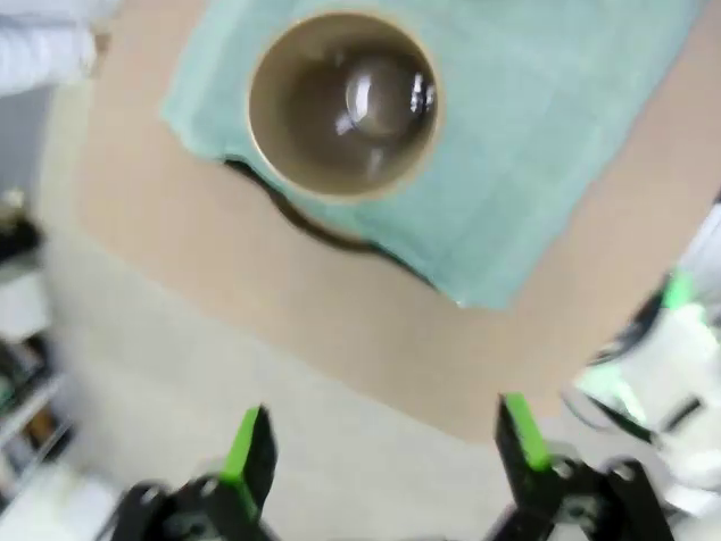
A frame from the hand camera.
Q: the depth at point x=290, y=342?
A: 16.8 inches.
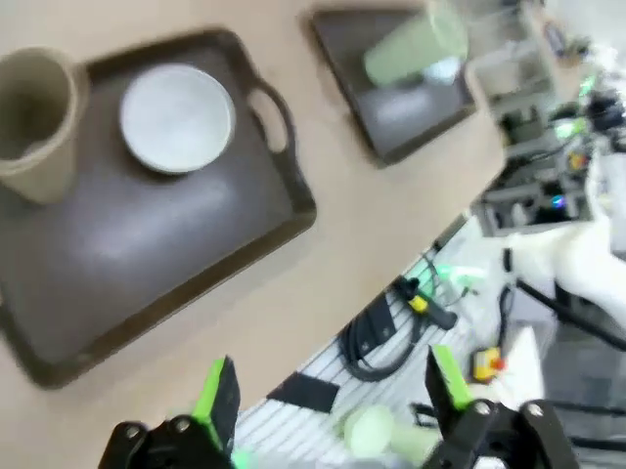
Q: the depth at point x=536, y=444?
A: 2.8 inches.
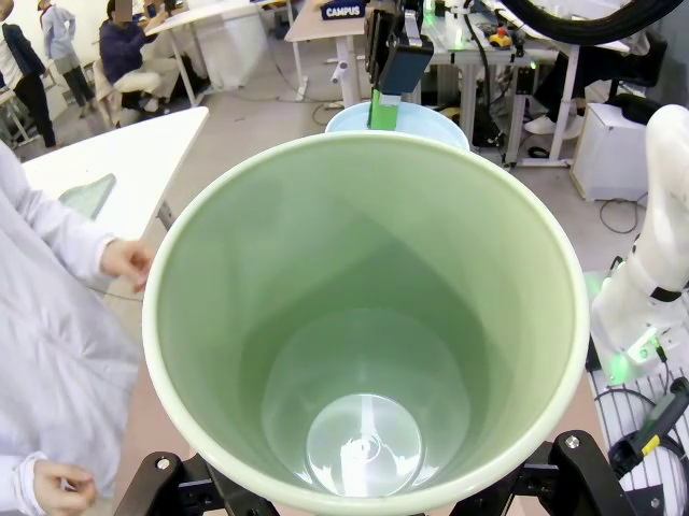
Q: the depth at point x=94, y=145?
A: 40.4 inches.
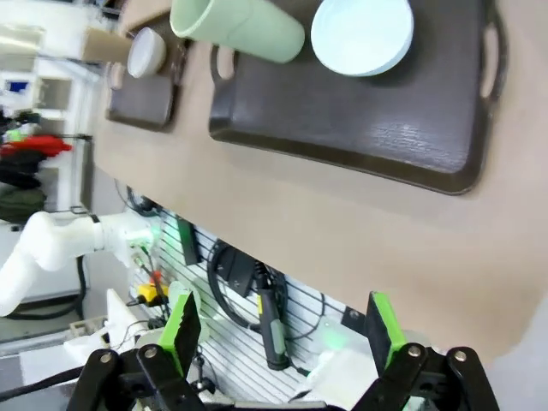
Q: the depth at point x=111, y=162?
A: 32.8 inches.
